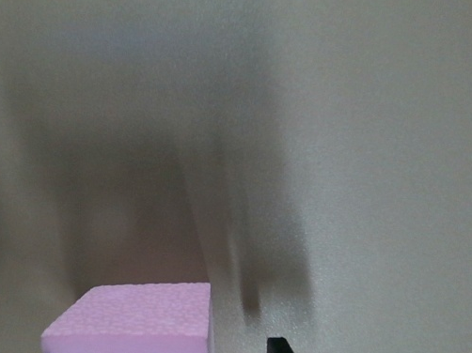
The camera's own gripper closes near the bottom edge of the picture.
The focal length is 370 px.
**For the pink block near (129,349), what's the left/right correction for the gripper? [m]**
Looks like 0.008 m to the left.

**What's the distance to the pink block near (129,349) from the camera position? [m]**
Depth: 0.120 m.

